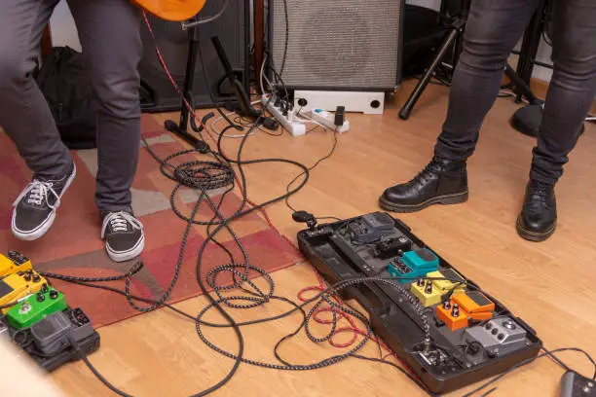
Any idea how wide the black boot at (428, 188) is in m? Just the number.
0.11
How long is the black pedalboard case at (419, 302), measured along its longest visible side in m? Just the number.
0.60
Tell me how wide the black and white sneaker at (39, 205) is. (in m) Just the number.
0.11
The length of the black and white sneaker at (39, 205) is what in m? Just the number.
0.25
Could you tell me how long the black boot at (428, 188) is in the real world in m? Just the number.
0.28
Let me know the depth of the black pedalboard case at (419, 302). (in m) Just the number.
2.28
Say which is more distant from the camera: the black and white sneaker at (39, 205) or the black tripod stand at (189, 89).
black tripod stand
